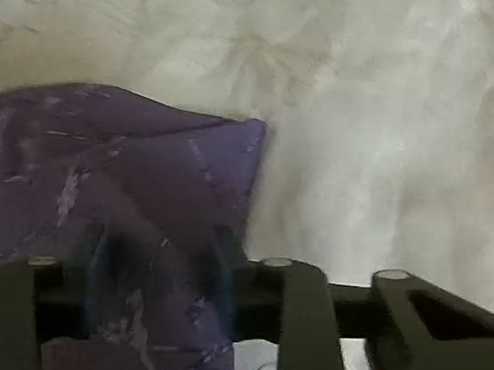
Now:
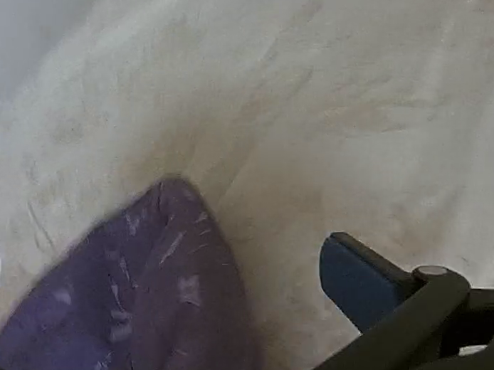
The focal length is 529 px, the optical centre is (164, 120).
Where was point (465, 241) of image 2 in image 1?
out of view
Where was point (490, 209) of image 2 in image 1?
out of view
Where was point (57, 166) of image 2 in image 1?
out of view
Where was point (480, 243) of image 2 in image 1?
out of view
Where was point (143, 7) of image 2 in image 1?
out of view
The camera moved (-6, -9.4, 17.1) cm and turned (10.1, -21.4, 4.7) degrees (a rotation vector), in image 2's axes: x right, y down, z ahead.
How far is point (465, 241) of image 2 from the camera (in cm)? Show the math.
Same point in image 1: out of view, so can't triangulate
Depth: about 17.9 cm
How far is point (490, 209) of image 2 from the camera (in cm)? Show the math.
Same point in image 1: out of view, so can't triangulate
Depth: about 18.0 cm
